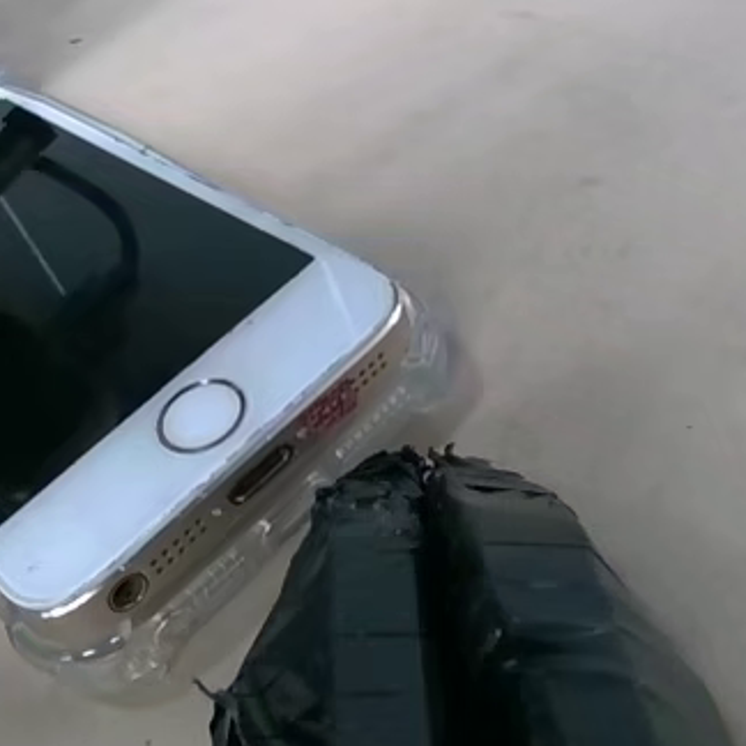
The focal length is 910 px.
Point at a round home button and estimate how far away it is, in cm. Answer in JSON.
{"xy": [201, 415], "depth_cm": 10.6}
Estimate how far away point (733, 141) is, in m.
0.130
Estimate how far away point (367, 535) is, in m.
0.078
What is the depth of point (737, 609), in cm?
9.1
